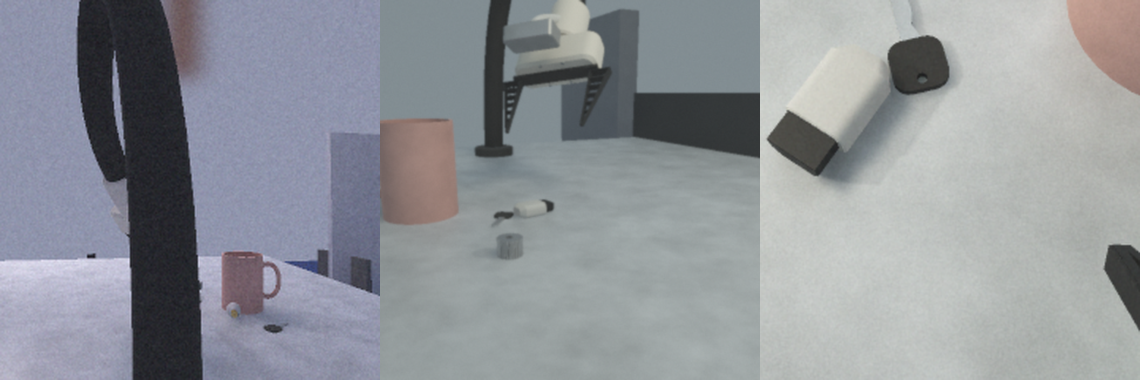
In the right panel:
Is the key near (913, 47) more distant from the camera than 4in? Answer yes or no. yes
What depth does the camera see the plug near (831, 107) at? about 0.199m
